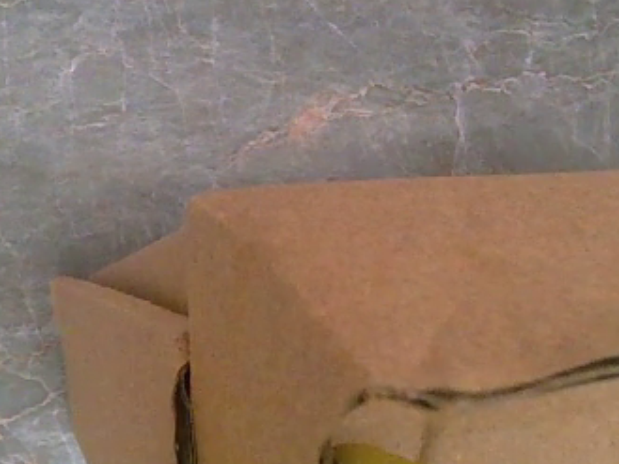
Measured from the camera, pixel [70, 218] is 23 cm away.
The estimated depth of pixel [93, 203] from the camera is 23 cm.
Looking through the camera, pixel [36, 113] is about 22 cm away.
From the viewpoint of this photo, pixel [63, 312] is 21 cm away.
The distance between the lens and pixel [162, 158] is 24 cm.
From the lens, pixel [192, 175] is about 24 cm away.
